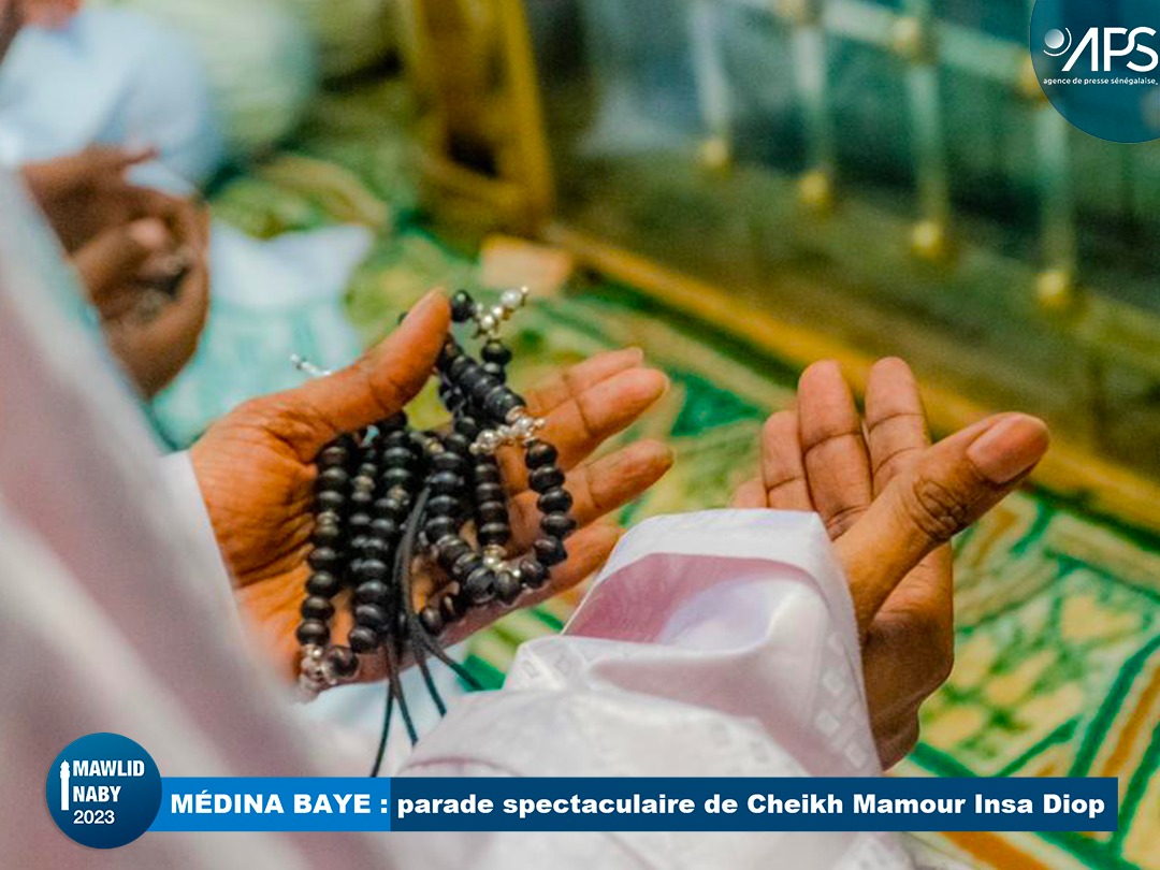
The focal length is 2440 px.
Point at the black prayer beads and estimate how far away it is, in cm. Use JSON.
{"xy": [425, 520], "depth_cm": 85.1}
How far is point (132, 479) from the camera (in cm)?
52.6
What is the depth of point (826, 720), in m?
0.711
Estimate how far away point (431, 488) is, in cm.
85.6
